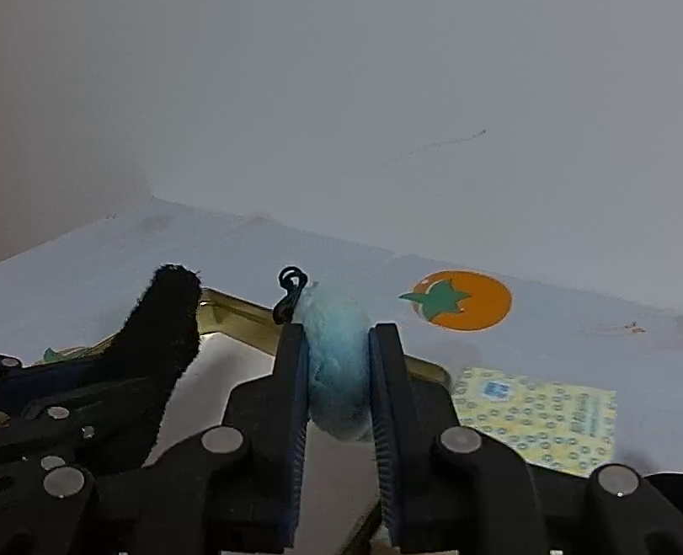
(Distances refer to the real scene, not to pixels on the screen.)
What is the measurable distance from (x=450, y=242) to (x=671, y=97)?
23.3 centimetres

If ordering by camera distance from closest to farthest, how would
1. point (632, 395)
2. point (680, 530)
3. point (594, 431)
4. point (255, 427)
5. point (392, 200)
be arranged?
1. point (680, 530)
2. point (255, 427)
3. point (594, 431)
4. point (632, 395)
5. point (392, 200)

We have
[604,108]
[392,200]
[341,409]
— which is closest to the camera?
[341,409]

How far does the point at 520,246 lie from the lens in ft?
1.442

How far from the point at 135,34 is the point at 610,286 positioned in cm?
57.7

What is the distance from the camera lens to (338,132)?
0.474m

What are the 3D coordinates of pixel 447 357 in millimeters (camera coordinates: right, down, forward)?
(72, 56, 353)

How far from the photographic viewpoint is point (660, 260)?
0.383 meters

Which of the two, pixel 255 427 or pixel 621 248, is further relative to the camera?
pixel 621 248

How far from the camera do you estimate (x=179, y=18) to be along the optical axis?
49.6 centimetres

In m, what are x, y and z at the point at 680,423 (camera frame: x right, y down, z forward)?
(0.215, 0.101, 0.276)

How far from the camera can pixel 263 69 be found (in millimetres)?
479

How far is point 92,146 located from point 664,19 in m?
0.705

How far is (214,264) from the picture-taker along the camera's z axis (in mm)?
476

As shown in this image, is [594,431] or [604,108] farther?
[604,108]

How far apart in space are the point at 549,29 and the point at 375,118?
0.173 m

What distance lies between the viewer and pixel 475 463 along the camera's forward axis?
77 mm

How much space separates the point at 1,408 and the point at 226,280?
1.023 ft

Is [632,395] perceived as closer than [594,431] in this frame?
No

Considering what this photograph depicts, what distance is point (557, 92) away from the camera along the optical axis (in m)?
0.364

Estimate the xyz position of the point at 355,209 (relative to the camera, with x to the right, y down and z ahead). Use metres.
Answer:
(0.014, -0.066, 0.504)

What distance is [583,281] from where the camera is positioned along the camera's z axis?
0.424 meters

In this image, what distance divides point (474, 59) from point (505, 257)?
0.174m
